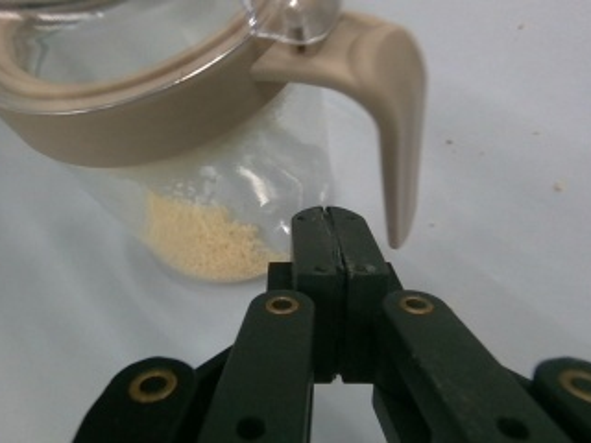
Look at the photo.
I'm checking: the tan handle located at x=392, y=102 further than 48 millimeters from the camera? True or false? true
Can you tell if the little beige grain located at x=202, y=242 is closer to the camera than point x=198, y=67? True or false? false
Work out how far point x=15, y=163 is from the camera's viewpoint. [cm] 20.2 centimeters from the camera.
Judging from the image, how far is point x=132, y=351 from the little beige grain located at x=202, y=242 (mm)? Straight line: 47 millimeters.
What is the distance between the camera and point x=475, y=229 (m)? Maybe 0.146 meters.
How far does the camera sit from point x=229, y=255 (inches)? Looks like 6.1 inches.
